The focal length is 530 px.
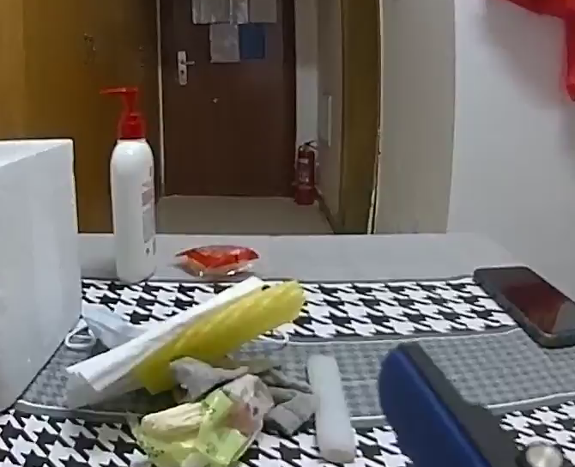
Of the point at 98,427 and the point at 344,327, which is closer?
the point at 98,427

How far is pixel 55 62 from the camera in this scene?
1647mm

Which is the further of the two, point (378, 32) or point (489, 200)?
point (378, 32)

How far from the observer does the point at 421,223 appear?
1736 millimetres

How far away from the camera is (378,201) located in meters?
2.313

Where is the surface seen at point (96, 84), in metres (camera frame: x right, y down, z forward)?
(-0.838, -0.668, 2.171)

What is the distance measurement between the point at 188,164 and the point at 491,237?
114.78 inches

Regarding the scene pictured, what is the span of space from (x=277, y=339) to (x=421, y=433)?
34.0cm

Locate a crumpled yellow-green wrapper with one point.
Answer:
(196,430)

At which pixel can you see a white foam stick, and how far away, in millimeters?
(329, 409), 321 millimeters

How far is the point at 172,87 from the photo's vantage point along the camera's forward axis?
3.852m

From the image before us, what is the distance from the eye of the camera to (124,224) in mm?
507

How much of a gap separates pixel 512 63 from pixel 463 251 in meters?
0.987

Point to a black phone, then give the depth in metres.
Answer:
(535, 306), 0.469 metres

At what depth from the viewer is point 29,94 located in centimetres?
143.8

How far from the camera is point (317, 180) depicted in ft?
12.891

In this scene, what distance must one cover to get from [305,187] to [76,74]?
89.20 inches

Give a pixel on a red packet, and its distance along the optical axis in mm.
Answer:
(215, 260), 541 mm

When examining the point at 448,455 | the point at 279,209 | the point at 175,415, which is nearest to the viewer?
the point at 448,455

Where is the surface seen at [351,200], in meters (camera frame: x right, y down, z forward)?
(0.377, -0.187, 3.067)

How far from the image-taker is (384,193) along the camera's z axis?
2.195m
